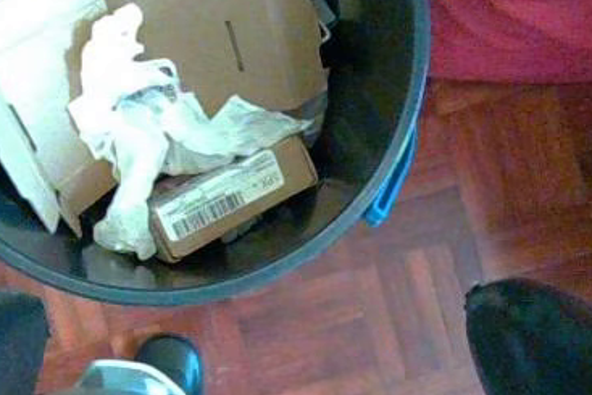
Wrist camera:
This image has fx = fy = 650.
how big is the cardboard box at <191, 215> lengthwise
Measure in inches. 5.0
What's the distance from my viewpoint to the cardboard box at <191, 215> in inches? 18.2
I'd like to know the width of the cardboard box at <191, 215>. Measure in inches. 1.6
